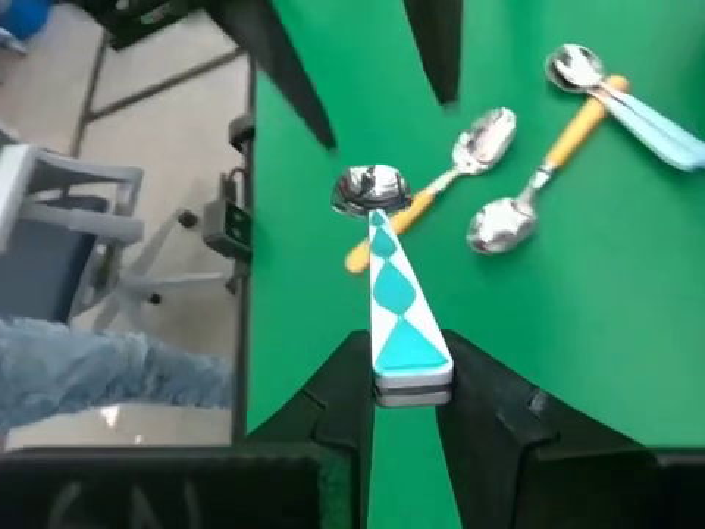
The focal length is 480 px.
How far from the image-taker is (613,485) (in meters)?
0.042

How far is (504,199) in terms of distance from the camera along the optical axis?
0.377 metres

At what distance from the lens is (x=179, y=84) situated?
2245 millimetres

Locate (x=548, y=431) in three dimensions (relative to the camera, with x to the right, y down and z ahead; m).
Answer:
(0.026, 0.022, 0.061)

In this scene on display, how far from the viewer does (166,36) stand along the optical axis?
8.112 feet

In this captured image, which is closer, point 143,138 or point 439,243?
point 439,243

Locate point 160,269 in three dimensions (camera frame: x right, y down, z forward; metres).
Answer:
(-0.713, 0.020, 1.773)

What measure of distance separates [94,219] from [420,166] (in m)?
1.032

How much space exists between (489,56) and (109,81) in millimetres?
2660

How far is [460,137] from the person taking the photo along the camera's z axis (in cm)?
43.2

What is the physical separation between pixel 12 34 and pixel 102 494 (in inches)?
163.25

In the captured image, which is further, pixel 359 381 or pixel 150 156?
pixel 150 156

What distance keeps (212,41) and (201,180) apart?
812 mm

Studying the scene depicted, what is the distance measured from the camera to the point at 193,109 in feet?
6.951

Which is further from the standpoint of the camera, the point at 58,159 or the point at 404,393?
the point at 58,159

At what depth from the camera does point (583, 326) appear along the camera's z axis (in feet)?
1.083

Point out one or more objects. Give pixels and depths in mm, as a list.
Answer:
- patterned spoon [395, 307]: 108 mm

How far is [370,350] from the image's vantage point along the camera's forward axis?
0.093 meters
